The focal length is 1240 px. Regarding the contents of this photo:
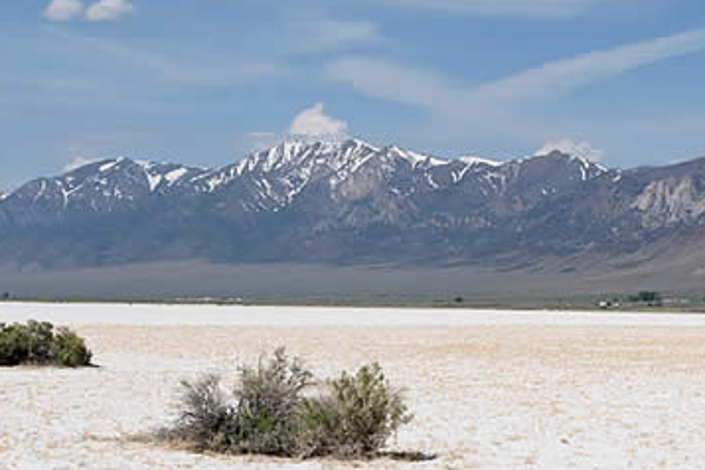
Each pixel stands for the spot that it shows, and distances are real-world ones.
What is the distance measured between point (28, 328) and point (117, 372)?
127 inches

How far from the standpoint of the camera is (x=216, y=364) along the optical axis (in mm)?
31899

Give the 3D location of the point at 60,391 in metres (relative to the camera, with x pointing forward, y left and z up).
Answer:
(22.39, 5.24, -2.82)

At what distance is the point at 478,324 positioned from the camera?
64291mm

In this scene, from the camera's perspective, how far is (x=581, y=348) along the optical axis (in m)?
41.6

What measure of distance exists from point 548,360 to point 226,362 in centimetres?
913

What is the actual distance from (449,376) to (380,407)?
530 inches

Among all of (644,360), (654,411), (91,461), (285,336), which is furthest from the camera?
(285,336)

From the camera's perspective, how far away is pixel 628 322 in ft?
232

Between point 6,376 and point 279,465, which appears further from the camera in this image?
point 6,376

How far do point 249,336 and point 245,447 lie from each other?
3243 cm

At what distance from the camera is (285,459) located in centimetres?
1499

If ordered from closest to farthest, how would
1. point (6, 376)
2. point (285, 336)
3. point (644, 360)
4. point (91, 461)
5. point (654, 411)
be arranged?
point (91, 461) → point (654, 411) → point (6, 376) → point (644, 360) → point (285, 336)

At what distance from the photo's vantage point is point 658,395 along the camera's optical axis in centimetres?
2382

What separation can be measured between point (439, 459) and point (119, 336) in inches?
1258

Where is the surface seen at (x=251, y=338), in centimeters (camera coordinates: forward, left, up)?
(4618, 374, -385)

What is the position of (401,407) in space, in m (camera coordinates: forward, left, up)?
(15.70, -0.63, -2.19)

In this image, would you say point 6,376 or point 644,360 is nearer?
point 6,376

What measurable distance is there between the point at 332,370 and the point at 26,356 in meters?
7.31

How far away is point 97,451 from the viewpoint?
1497 centimetres

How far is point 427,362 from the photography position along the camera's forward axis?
33.8 meters

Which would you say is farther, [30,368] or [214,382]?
[30,368]

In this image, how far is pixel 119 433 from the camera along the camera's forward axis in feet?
55.1
